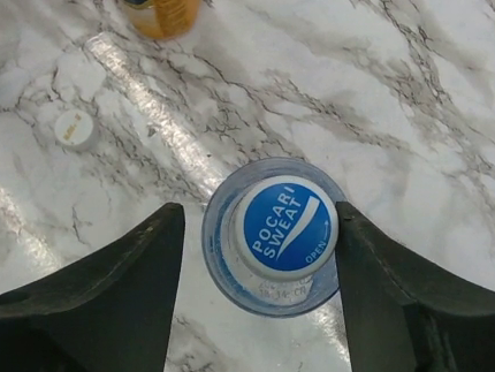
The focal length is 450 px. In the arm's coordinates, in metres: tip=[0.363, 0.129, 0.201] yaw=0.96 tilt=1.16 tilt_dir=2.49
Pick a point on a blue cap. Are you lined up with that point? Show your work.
Blue cap: pixel (284, 225)
Where the gripper would land, going straight down: (257, 214)
Gap right in the picture: about 0.007 m
Gap up in the picture: about -0.006 m
Picture right, in the arm's axes = (cos(yaw), sin(yaw)) = (cos(0.96), sin(0.96)) = (0.574, 0.819)
Picture up, in the arm's axes = (-sin(yaw), cos(yaw)) = (-0.819, 0.574)
Move = gap right * picture right + gap up * picture up = 0.007 * (0.574, 0.819) + (-0.006) * (-0.819, 0.574) = (0.009, 0.002) m
New position = tip + move = (0.363, 0.129) + (0.009, 0.002) = (0.372, 0.131) m
Distance to move = sqrt(0.009^2 + 0.002^2) = 0.009 m
Lined up (within 0.02 m)? 0.009 < 0.02, so yes
